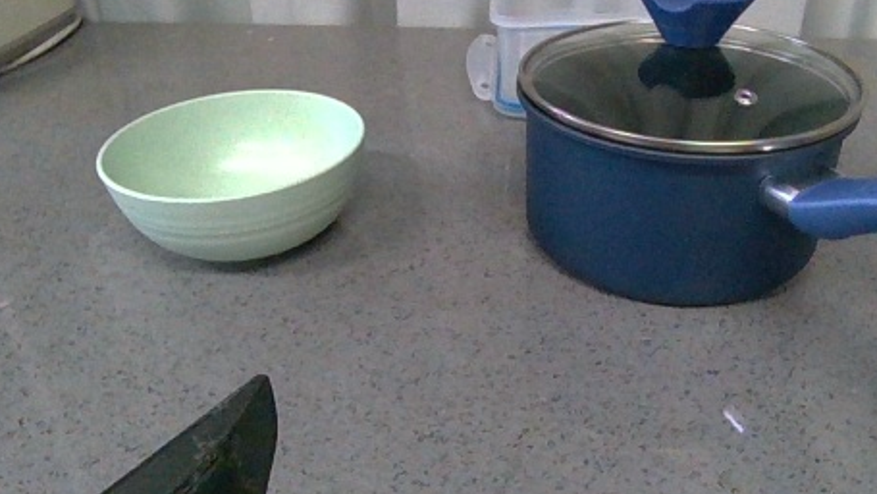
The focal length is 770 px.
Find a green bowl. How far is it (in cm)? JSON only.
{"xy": [238, 176], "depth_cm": 44.4}
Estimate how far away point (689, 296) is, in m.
0.354
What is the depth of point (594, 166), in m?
0.334
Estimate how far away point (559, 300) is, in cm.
36.6
